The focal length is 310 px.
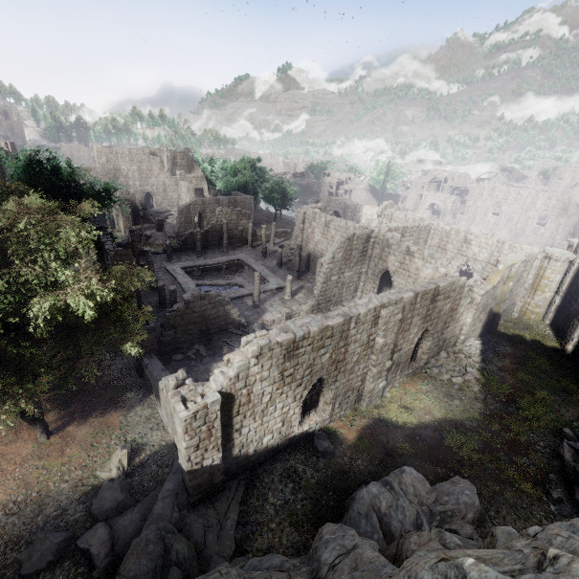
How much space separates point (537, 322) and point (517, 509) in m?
20.1

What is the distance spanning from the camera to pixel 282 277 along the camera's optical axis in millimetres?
33403

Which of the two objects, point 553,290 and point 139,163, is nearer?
point 553,290

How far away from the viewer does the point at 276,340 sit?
1122 cm

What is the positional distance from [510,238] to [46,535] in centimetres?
7349

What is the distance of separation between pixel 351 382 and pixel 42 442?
15.3 metres

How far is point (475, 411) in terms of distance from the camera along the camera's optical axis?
17.1 meters

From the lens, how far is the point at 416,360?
793 inches

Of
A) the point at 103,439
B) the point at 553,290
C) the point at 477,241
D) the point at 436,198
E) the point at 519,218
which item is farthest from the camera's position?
the point at 436,198

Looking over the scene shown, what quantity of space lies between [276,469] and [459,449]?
8936 millimetres

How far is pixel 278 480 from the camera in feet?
43.7

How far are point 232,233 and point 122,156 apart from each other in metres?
33.2

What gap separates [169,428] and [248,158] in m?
68.7

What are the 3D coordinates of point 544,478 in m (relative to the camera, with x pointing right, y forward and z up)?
(11.33, 13.67, -8.39)

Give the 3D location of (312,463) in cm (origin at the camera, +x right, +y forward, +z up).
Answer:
(105, 1409, -801)

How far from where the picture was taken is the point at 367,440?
14941 mm

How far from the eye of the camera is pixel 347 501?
40.3ft

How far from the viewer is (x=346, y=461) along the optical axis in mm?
14214

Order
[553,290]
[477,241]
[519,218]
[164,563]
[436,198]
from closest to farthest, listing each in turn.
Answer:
1. [164,563]
2. [553,290]
3. [477,241]
4. [519,218]
5. [436,198]

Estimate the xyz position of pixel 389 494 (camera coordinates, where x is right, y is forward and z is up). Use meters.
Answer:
(3.65, 11.25, -7.51)

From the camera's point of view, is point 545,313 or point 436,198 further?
point 436,198

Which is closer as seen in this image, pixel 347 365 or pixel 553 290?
pixel 347 365

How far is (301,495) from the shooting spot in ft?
41.9
